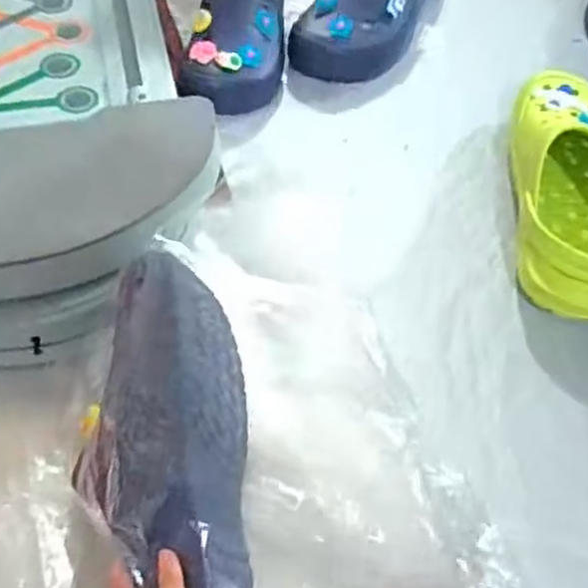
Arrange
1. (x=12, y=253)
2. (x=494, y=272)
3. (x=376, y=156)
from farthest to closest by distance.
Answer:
(x=376, y=156)
(x=494, y=272)
(x=12, y=253)

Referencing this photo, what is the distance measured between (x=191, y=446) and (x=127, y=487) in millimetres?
46

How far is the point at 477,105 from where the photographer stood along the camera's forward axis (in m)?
0.77

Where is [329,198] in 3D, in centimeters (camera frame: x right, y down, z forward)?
(3.5, -9.4, 70.1)

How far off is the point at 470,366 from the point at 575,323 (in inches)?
4.26

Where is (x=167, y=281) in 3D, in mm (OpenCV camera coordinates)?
(-86, -8, 481)

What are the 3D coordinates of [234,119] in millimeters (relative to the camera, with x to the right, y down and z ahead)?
(-61, -181, 732)

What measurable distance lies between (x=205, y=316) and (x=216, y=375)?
0.05 metres

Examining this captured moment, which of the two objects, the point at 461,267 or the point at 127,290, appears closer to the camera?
the point at 127,290

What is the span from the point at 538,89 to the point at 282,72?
0.883 ft

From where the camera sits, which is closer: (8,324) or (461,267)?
(8,324)

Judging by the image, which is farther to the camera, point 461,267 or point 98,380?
point 461,267

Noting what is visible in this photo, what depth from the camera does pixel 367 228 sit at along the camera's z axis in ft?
2.25

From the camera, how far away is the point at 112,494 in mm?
424

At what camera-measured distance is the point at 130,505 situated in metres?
0.42

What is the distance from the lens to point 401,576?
1.565 ft

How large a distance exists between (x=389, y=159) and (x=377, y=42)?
142 mm

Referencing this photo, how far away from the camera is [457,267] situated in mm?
658

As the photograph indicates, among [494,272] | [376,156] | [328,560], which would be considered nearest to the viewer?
[328,560]

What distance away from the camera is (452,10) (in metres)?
0.86

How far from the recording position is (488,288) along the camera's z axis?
644 millimetres

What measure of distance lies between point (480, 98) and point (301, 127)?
20.4 cm

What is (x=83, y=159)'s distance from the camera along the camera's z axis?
55.6 centimetres
